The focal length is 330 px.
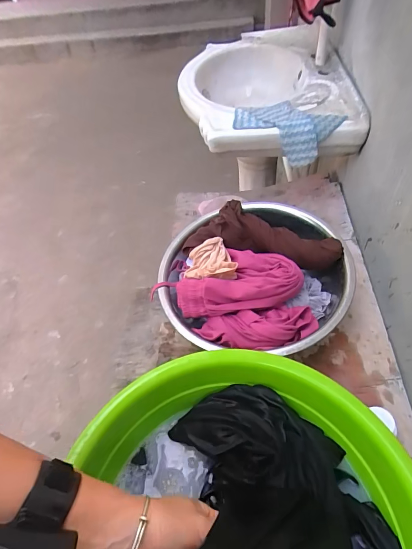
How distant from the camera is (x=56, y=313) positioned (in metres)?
1.437

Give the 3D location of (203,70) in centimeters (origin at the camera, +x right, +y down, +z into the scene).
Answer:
(-0.6, -59.1, 96.6)

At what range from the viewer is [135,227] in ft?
5.506

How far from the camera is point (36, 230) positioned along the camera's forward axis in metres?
1.834

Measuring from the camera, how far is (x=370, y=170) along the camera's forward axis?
2.272ft

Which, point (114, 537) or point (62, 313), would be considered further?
point (62, 313)

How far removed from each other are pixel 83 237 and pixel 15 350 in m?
0.634

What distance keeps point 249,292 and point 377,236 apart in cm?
29.6

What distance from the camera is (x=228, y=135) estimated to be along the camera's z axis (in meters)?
0.698

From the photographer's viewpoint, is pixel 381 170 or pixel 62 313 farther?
pixel 62 313

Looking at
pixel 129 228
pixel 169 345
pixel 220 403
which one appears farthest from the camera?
pixel 129 228

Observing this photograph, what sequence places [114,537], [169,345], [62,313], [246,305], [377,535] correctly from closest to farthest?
1. [114,537]
2. [377,535]
3. [246,305]
4. [169,345]
5. [62,313]

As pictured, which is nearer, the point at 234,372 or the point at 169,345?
the point at 234,372

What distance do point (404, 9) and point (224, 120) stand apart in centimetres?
34.5

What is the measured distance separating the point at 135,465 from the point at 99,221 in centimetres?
151.4

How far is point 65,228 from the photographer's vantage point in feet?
5.901

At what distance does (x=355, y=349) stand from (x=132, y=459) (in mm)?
427

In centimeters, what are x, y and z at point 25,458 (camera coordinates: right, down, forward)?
(-15.1, 15.5, 28.1)

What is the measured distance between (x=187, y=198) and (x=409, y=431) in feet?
2.387

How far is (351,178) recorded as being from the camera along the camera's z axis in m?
0.782

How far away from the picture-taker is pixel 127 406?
43.5 centimetres

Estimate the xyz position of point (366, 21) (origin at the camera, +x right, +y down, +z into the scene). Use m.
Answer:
(0.322, -0.509, 0.673)

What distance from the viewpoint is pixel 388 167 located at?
0.618 metres
